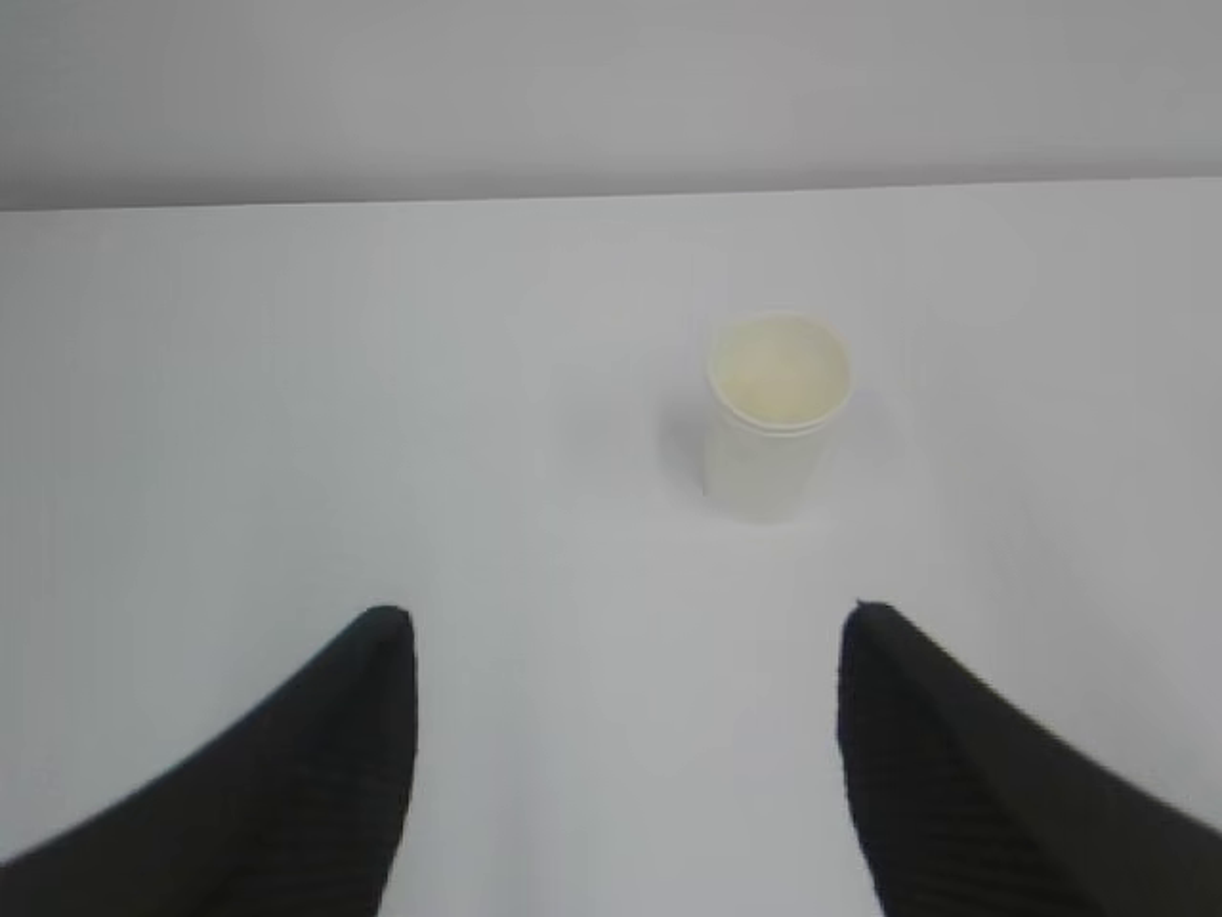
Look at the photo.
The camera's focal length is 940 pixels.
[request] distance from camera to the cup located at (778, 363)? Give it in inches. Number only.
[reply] 18.5
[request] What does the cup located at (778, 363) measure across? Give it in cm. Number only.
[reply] 5.2
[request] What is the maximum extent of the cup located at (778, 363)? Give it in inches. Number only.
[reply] 4.0
